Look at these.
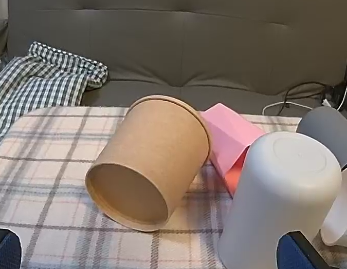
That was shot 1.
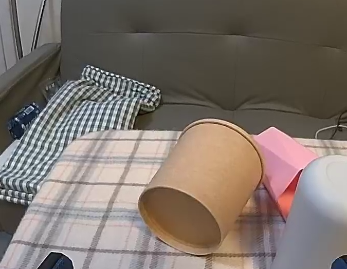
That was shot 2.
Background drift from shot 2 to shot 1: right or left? left
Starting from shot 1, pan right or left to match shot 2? left
